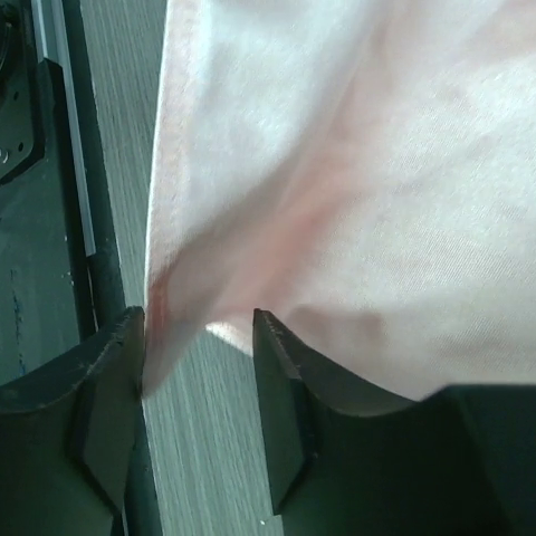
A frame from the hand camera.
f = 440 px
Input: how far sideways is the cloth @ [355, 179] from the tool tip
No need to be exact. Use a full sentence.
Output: The left-right offset of the cloth @ [355, 179] with respect to the end effector is 6 centimetres to the right.
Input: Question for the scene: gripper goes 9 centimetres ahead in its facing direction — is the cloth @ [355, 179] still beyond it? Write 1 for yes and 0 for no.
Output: 0
